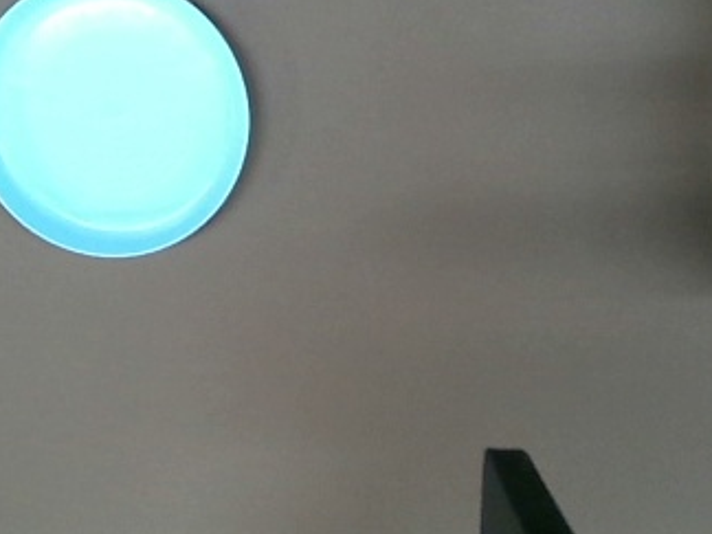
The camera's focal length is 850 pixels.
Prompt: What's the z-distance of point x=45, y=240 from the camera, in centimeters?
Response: Approximately 55.5 cm

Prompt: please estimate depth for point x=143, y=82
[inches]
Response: Approximately 21.1 in

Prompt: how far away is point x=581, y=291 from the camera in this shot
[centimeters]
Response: Approximately 59.3 cm

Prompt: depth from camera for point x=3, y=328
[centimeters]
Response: Approximately 59.2 cm

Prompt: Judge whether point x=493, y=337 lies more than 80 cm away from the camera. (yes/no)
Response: No

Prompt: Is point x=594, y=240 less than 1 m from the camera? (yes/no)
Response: Yes

